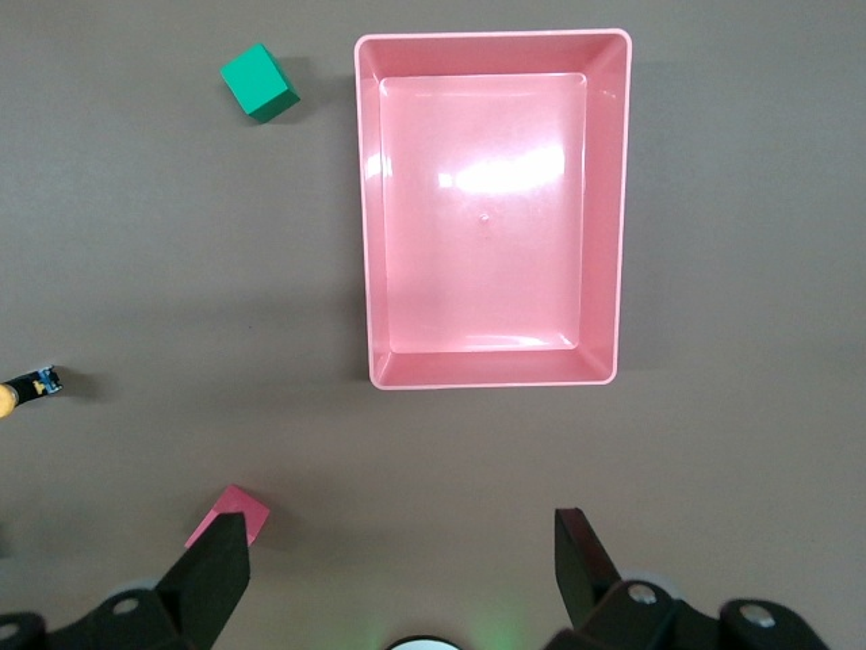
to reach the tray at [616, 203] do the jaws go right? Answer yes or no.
Yes
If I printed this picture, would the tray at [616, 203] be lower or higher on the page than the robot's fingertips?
Higher
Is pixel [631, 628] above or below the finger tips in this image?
Below
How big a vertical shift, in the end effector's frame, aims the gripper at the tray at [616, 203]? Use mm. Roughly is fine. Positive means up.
+136
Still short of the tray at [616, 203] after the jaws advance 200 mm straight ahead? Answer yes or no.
Yes
